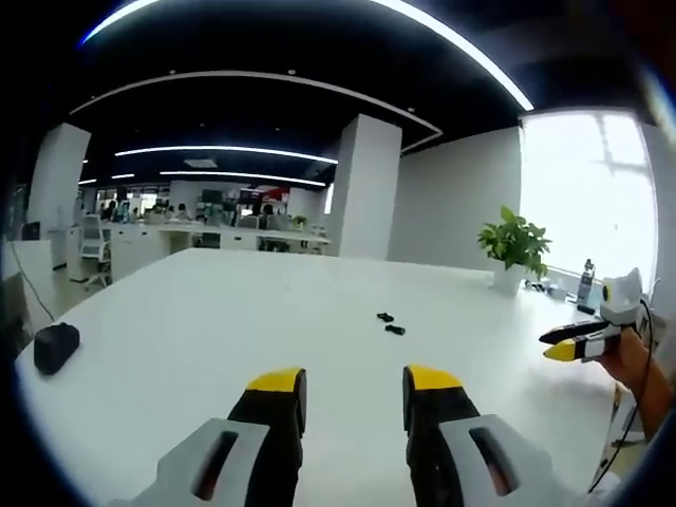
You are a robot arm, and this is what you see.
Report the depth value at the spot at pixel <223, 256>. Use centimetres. Approx. 70.3 centimetres.
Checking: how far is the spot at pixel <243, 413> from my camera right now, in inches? Approx. 2.4 inches.
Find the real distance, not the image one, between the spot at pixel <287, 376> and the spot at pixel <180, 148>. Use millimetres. Approx. 5602 millimetres.
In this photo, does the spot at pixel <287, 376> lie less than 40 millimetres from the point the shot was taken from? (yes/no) No.
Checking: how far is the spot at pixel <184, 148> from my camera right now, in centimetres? Approx. 348.5 centimetres.
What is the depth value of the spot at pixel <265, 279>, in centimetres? Approx. 50.9 centimetres.
